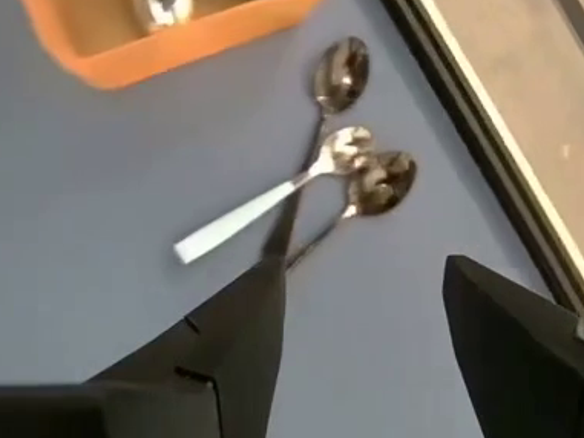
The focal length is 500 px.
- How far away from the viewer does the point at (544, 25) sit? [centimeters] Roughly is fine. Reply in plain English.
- I'd say 143cm.
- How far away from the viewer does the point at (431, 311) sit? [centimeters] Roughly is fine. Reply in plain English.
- I'd say 36cm.
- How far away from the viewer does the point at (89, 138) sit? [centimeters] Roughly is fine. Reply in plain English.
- I'd say 34cm.
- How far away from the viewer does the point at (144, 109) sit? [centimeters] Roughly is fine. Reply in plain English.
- I'd say 35cm.
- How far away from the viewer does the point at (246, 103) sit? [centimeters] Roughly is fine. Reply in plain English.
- I'd say 36cm.
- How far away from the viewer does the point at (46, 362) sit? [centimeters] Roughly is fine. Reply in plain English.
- I'd say 31cm.
